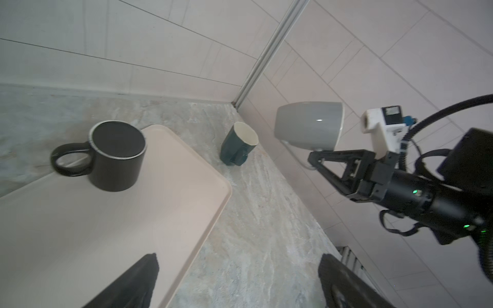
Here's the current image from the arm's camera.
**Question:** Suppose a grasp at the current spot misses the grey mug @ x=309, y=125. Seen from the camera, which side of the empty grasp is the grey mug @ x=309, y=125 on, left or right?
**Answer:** right

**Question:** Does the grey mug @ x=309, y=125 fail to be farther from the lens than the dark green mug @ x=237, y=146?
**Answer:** yes

